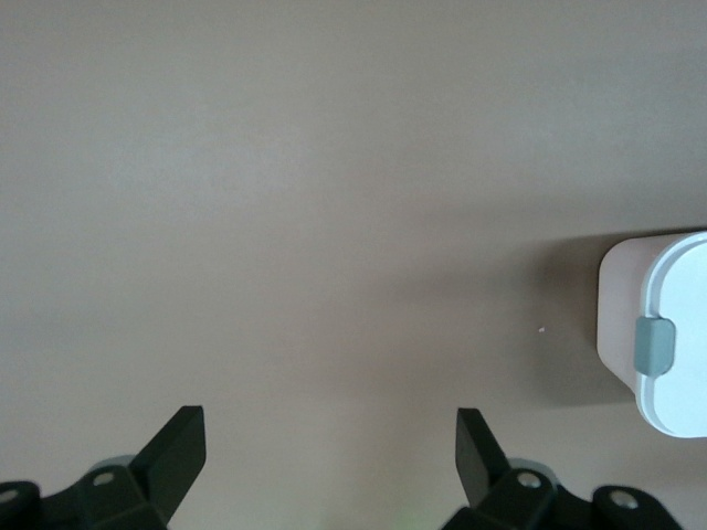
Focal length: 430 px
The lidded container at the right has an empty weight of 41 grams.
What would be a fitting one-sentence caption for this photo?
A robot gripper hovers over a plain, pale surface with a white lidded container at the right edge.
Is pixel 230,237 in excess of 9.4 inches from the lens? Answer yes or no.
yes
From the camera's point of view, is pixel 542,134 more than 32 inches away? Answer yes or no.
no
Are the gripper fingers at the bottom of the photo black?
Yes, they are.
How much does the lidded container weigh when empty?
The lidded container weighs 41 grams when empty.
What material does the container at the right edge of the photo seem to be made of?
Plastic
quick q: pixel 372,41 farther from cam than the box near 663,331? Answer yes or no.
yes
